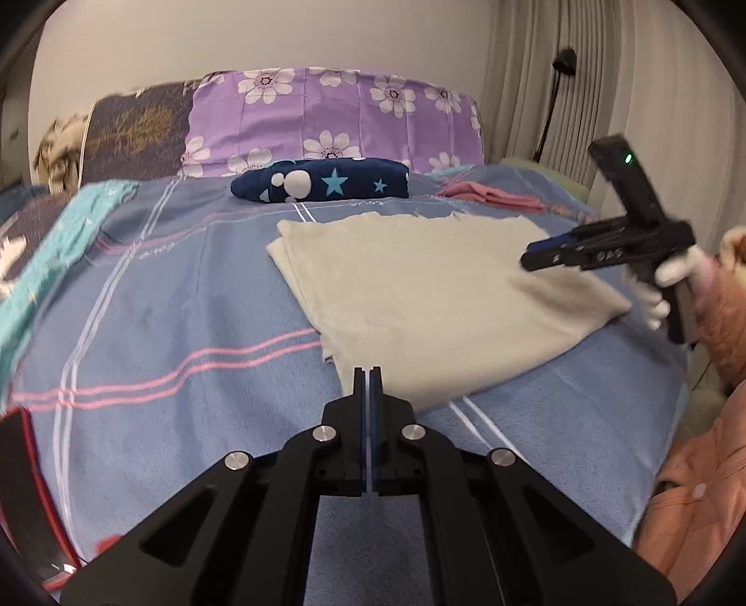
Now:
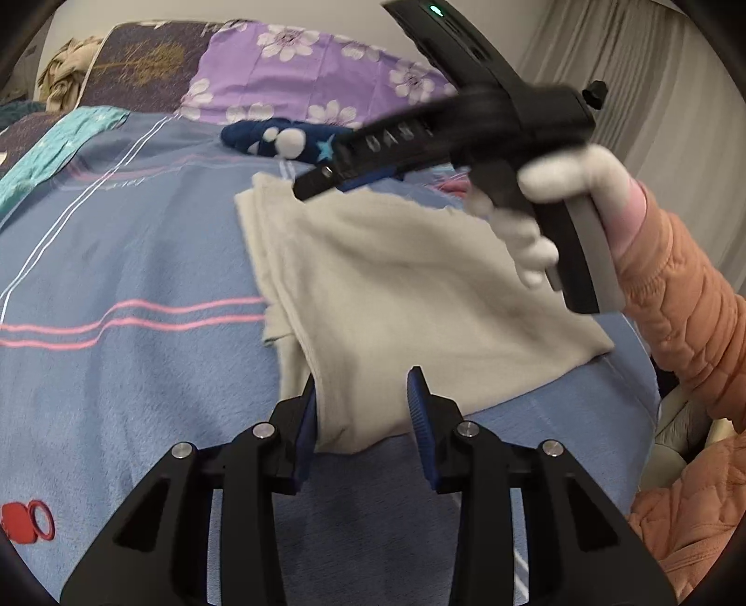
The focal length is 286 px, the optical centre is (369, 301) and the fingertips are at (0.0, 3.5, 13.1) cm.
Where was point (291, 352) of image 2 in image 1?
[346, 363]
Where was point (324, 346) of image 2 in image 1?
[374, 352]
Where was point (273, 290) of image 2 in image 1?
[322, 319]
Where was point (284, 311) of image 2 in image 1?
[335, 334]
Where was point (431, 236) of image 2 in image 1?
[444, 245]
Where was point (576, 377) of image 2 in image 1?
[597, 340]
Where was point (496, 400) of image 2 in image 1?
[522, 369]
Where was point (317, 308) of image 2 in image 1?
[361, 326]
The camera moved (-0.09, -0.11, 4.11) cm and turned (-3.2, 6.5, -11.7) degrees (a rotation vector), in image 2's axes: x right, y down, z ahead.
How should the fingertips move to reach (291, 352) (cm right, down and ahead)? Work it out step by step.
Same point in image 1: (346, 363)
Lens distortion: too large to triangulate
Estimated depth ≈ 14.3 cm
Right of the camera ≈ -4.1 cm
Down from the camera ≈ 2.6 cm
From the fingertips = (right, down, depth) - fingertips = (-4.1, 2.6, 14.3) - (0.0, 3.5, 13.1) = (-4.1, -0.9, 1.2) cm
Between the fingers? maybe
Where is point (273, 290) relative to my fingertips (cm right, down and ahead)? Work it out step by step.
Same point in image 1: (322, 319)
Lens distortion: too large to triangulate
Estimated depth ≈ 17.1 cm
Right of the camera ≈ -6.0 cm
Down from the camera ≈ -0.7 cm
From the fingertips = (right, down, depth) - fingertips = (-6.0, -0.7, 17.1) - (0.0, 3.5, 13.1) = (-6.0, -4.2, 4.0) cm
Between the fingers? no
